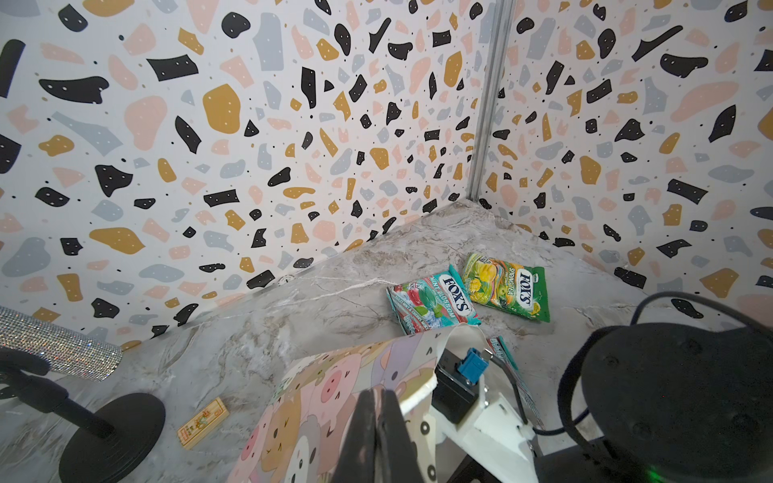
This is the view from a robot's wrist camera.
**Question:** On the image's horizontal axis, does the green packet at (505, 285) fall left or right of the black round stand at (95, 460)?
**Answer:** right

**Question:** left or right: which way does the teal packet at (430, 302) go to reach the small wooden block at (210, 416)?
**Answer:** left

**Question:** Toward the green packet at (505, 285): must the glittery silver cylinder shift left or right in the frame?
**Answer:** right

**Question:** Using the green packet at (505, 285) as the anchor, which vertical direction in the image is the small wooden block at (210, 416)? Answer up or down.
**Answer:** down

